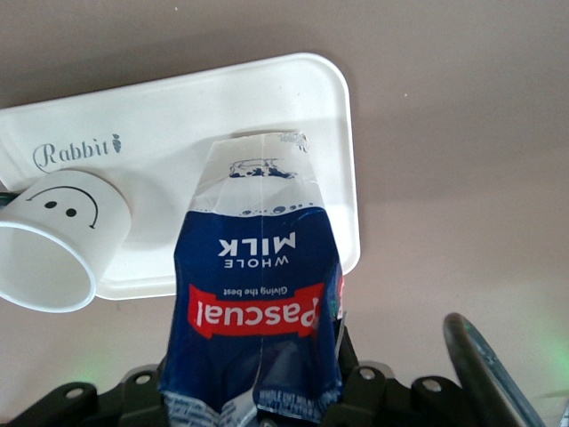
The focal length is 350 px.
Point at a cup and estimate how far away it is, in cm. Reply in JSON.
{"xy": [64, 229], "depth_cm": 25.1}
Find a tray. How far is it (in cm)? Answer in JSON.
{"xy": [145, 135], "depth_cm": 27.9}
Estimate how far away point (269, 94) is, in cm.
25.7
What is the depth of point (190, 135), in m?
0.279
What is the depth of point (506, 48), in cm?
23.7
